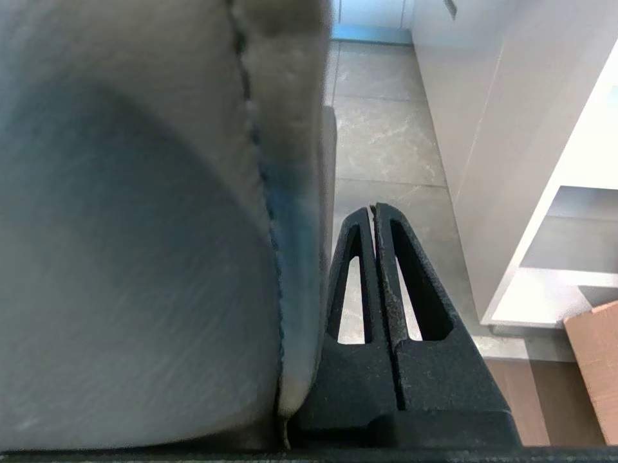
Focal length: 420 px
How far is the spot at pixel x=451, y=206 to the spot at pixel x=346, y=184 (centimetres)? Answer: About 32.7 centimeters
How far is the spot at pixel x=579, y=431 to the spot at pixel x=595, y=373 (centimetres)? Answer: About 12.7 centimeters
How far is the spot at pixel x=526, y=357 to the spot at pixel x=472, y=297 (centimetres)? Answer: About 17.2 centimeters
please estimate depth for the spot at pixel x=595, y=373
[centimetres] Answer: About 70.6 centimeters
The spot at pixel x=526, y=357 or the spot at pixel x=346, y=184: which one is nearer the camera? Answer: The spot at pixel x=526, y=357
